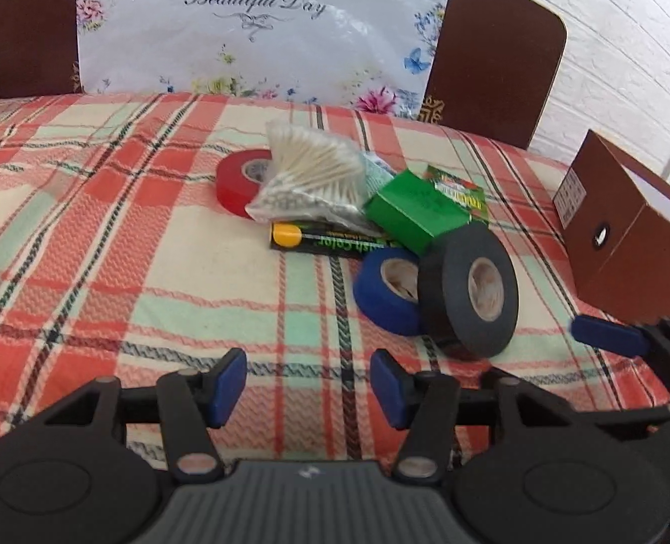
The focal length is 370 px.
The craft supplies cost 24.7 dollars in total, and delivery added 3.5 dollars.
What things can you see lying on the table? Tape rolls, cotton swabs, a marker-like tube, small green packages, a brown box
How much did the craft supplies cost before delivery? The craft supplies cost 24.7 dollars.
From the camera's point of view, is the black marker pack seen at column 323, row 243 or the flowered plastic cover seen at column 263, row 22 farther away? the flowered plastic cover
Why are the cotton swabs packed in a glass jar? They're in a clear plastic bag.
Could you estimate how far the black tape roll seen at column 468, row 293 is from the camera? 18.8 cm
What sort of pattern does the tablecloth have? It has a plaid pattern of crossing red, cream, pale green and dark stripes.
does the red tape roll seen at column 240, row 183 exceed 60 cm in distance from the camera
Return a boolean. false
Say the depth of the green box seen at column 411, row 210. 22.4 cm
